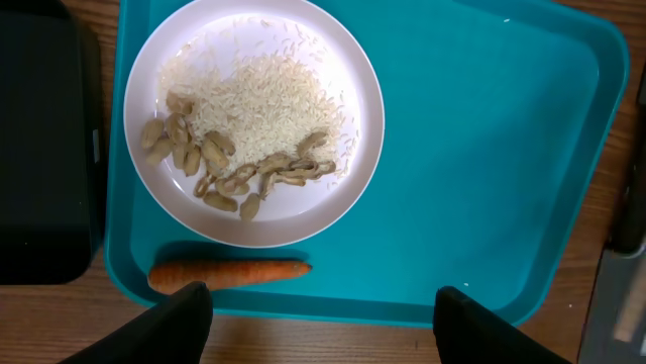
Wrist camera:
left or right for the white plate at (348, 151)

Right.

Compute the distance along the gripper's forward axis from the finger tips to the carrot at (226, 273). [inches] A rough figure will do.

5in.

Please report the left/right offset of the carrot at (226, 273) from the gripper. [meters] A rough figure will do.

Left by 0.08m.

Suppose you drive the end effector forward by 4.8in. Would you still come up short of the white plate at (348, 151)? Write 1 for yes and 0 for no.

1

